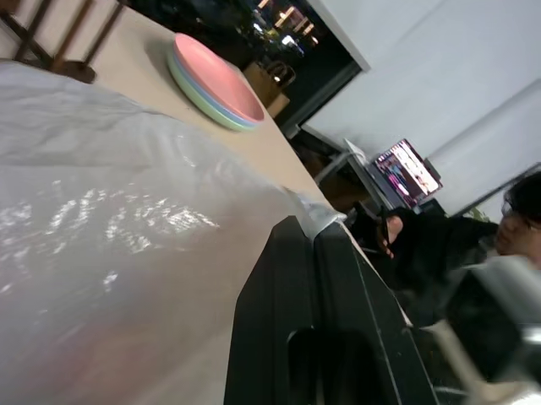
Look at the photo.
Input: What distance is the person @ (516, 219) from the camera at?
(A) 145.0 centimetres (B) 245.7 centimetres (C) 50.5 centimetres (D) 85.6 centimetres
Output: (D) 85.6 centimetres
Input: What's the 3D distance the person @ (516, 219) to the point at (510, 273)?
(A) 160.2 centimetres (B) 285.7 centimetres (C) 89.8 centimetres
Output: (C) 89.8 centimetres
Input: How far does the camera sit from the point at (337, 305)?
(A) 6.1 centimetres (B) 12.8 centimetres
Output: (A) 6.1 centimetres
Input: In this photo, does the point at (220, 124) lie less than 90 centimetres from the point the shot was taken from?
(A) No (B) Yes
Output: (B) Yes
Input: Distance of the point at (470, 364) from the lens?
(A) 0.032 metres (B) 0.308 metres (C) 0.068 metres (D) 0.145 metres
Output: (D) 0.145 metres
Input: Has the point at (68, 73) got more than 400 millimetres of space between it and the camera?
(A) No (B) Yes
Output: (A) No
